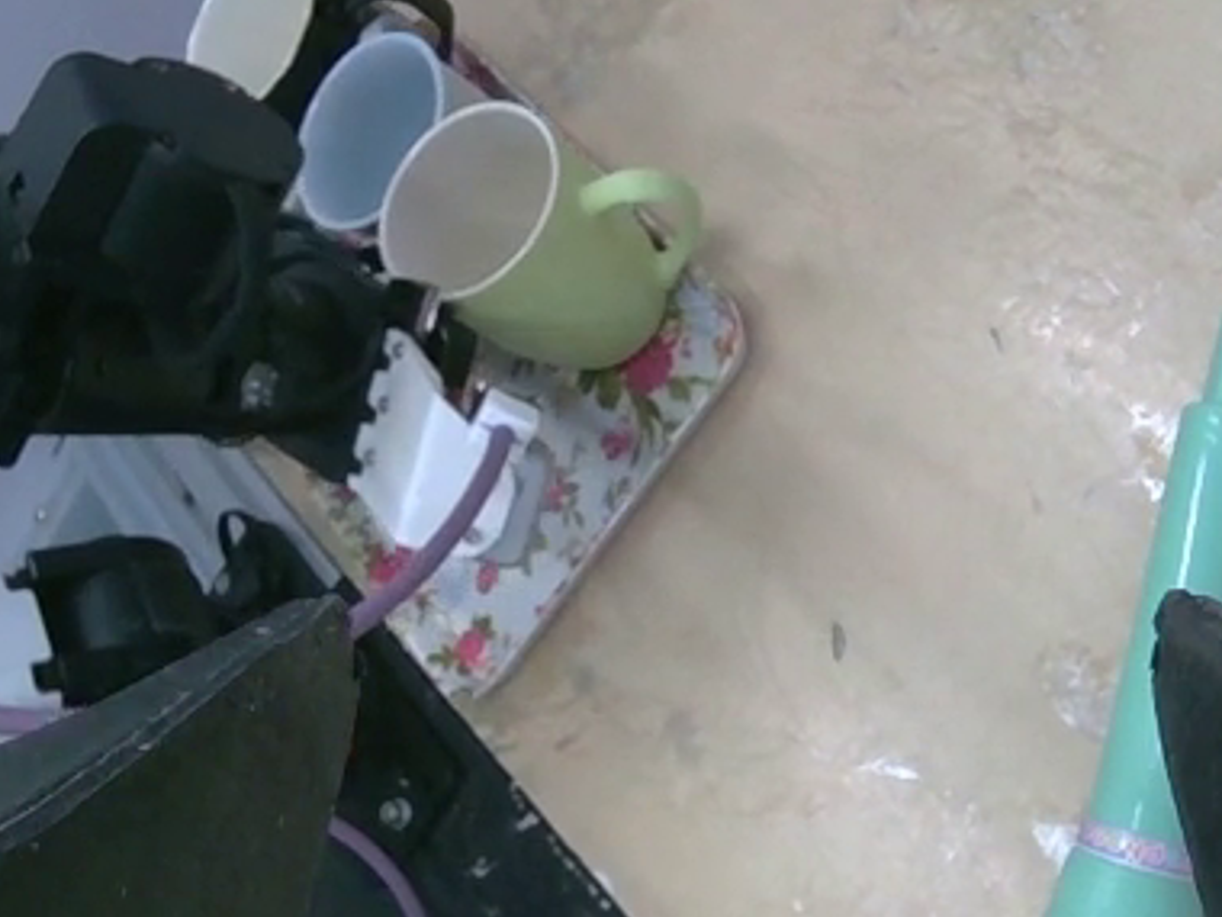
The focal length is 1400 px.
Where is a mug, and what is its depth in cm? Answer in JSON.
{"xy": [516, 233], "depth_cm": 53.6}
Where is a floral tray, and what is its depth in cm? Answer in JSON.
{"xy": [622, 416], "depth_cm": 58.9}
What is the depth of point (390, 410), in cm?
49.3
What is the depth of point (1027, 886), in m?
0.46
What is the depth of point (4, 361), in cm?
39.7
